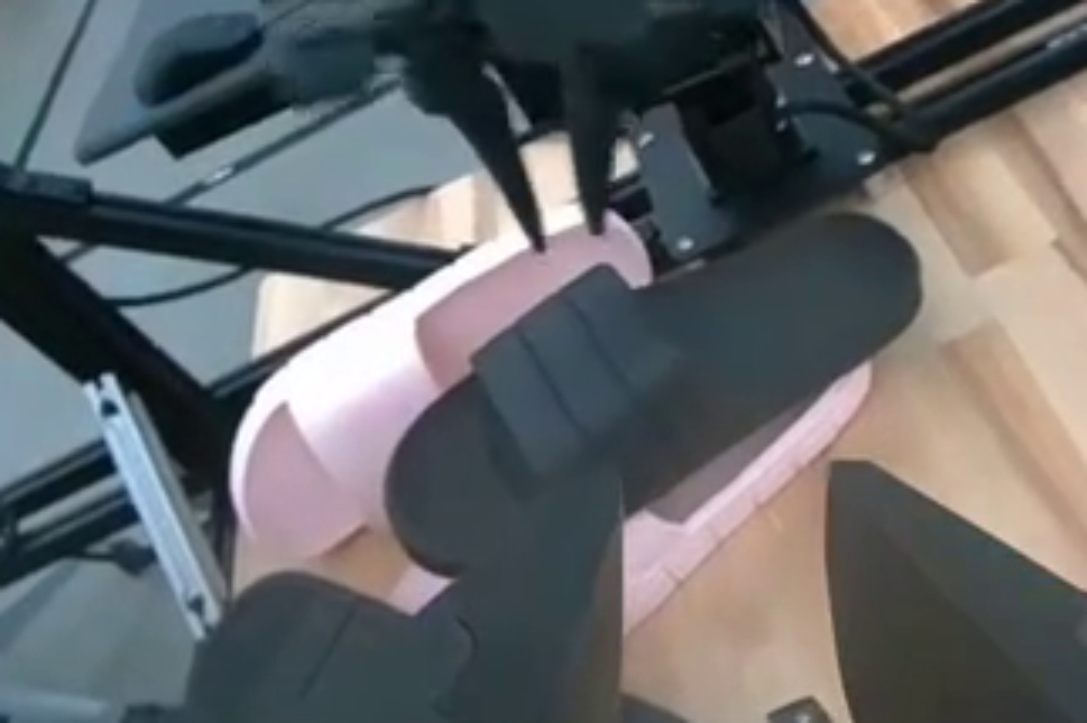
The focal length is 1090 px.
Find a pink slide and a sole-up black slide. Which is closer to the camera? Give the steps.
Pink slide: pixel (331, 415), depth ≈ 53.2 cm
Sole-up black slide: pixel (630, 381), depth ≈ 43.0 cm
Depths: 43.0 < 53.2
Answer: sole-up black slide
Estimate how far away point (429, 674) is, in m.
0.063
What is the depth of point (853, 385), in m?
0.500
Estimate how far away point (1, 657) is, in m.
1.903
